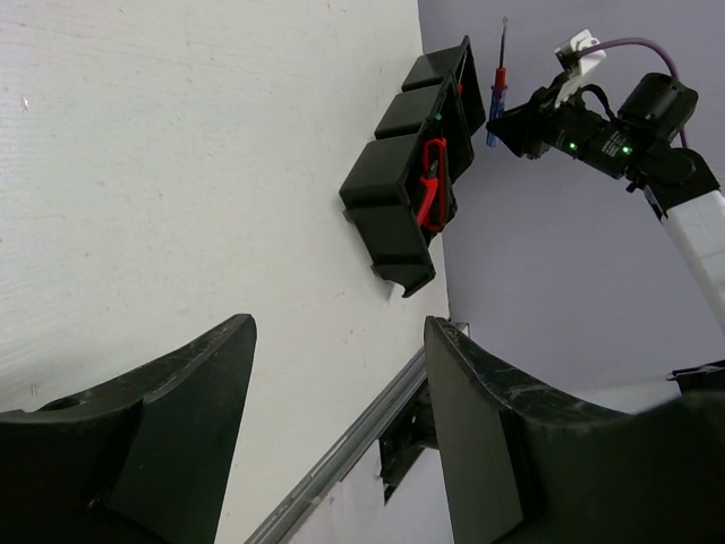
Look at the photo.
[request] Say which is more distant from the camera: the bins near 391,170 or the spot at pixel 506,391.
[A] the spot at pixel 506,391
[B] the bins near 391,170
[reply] B
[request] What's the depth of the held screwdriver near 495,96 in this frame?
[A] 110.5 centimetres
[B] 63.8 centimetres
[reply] B
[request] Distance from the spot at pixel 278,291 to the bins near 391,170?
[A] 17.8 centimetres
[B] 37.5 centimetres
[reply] A
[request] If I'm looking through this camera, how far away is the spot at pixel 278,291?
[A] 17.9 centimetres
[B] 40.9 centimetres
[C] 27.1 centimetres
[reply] B
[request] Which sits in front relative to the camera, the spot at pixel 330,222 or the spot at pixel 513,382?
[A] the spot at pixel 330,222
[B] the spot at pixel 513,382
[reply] B
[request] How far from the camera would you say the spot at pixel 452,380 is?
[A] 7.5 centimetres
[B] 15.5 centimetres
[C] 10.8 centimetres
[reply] C
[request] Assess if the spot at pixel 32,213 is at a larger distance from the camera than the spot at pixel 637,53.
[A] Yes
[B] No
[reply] B
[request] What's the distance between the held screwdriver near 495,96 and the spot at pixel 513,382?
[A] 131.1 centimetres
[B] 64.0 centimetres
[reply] B
